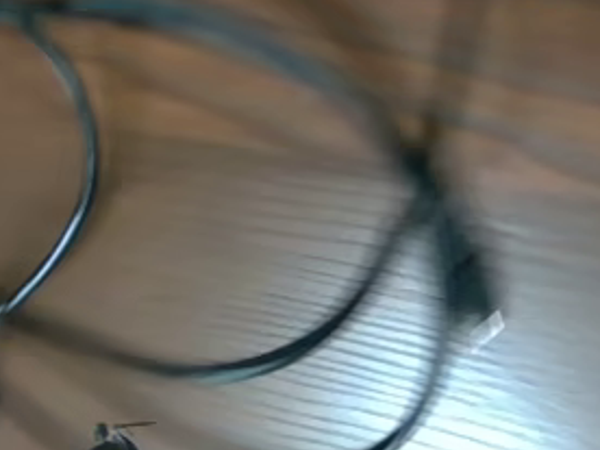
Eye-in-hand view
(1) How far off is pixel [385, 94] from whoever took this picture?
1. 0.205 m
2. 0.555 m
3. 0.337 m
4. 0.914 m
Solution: 1.
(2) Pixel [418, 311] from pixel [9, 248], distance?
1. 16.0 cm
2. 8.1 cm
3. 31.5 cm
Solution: 1.
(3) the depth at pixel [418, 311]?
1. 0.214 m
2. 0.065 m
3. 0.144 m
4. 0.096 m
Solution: 1.
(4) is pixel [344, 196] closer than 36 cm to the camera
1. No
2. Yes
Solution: 2.
